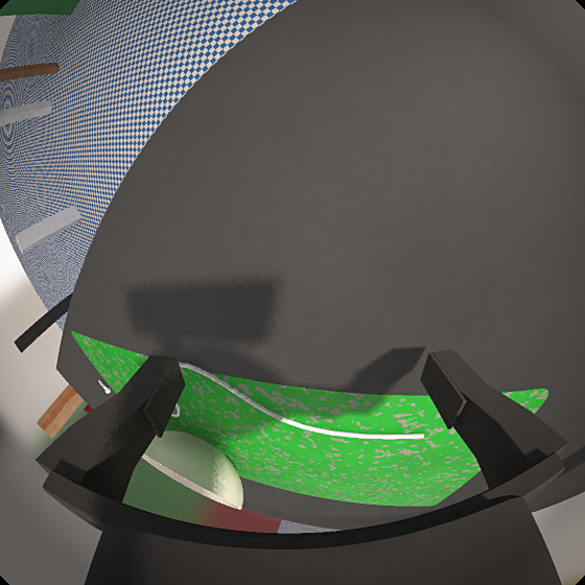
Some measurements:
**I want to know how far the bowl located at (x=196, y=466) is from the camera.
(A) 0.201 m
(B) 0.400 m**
A

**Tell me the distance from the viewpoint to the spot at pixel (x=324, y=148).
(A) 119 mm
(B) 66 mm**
B

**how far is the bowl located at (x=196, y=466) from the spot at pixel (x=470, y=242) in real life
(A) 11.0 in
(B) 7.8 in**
A

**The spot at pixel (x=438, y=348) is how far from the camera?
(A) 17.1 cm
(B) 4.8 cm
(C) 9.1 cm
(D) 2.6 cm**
C

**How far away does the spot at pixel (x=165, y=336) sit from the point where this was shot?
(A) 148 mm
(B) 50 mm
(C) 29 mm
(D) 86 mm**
A

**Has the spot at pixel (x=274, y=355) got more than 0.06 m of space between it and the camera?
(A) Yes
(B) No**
A

